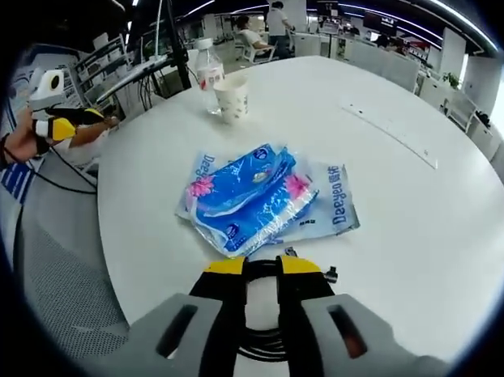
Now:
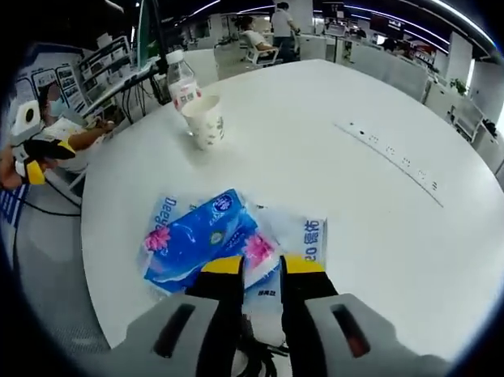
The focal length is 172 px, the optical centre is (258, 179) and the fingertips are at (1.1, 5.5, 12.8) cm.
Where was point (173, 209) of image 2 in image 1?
[212, 165]
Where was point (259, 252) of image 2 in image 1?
[297, 188]
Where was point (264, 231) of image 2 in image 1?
[299, 170]
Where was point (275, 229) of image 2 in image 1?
[308, 168]
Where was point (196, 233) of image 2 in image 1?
[240, 175]
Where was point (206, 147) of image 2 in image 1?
[232, 121]
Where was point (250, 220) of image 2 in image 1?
[291, 158]
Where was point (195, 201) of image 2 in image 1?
[232, 156]
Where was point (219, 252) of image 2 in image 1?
[263, 187]
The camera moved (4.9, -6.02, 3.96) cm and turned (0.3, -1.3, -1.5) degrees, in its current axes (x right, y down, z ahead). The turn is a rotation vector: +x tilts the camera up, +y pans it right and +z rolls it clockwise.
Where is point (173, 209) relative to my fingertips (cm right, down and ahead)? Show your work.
Match in image 1: (212, 165)
Lens distortion: too large to triangulate
Estimated depth ≈ 19.8 cm
Right of the camera ≈ -10.8 cm
Down from the camera ≈ 3.9 cm
Offset = (right, down, depth) - fingertips = (-10.8, 3.9, 19.8) - (1.1, 5.5, 12.8) = (-11.9, -1.6, 7.0) cm
Between the fingers? no
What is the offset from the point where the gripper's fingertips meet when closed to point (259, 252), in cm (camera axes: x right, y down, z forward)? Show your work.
Match in image 1: (297, 188)
Lens distortion: too large to triangulate
Estimated depth ≈ 15.7 cm
Right of the camera ≈ 0.1 cm
Down from the camera ≈ 7.2 cm
Offset = (right, down, depth) - fingertips = (0.1, 7.2, 15.7) - (1.1, 5.5, 12.8) = (-1.0, 1.7, 2.9) cm
Between the fingers? no
